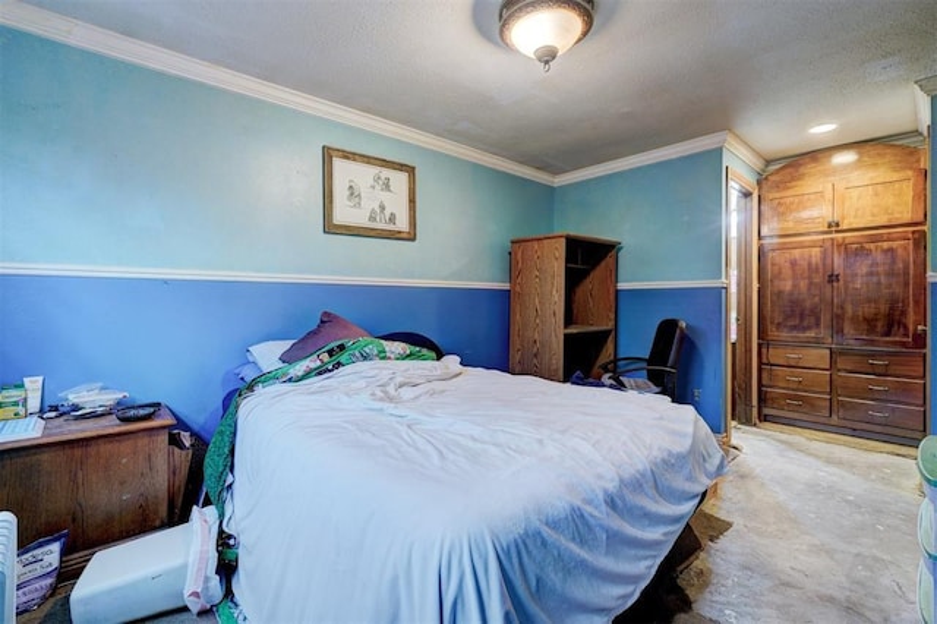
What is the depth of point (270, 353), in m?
2.32
